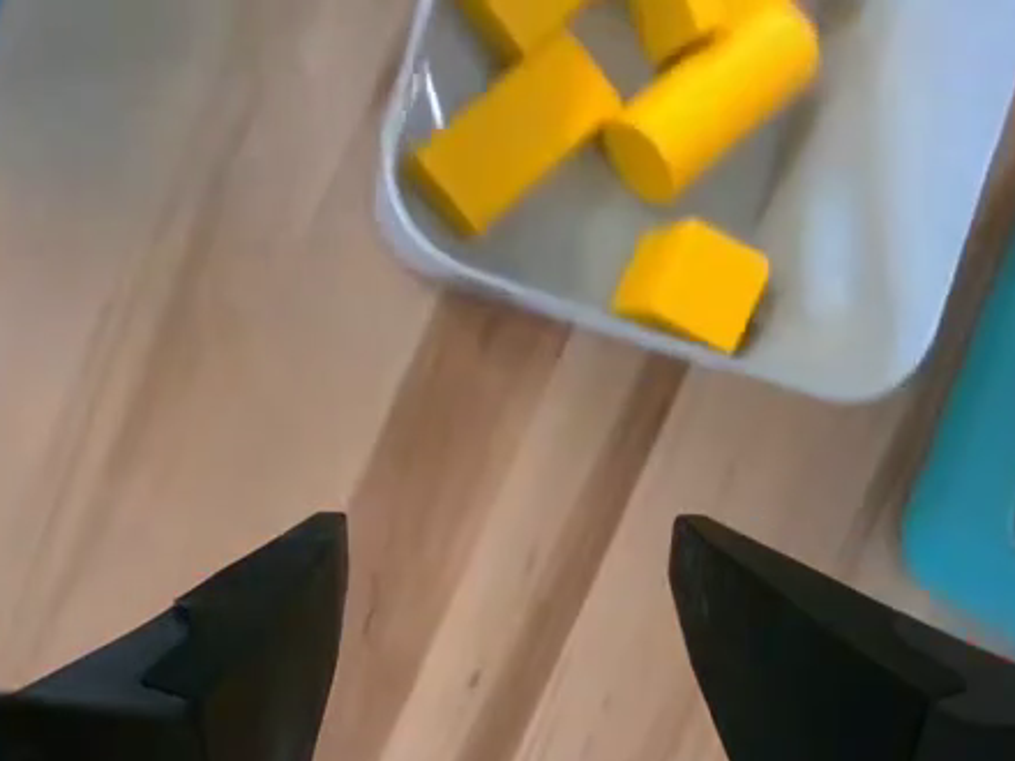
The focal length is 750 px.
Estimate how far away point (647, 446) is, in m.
0.254
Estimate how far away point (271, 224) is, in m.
0.218
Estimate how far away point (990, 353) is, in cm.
25.8
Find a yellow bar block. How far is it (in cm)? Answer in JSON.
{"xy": [709, 102], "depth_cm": 21.2}
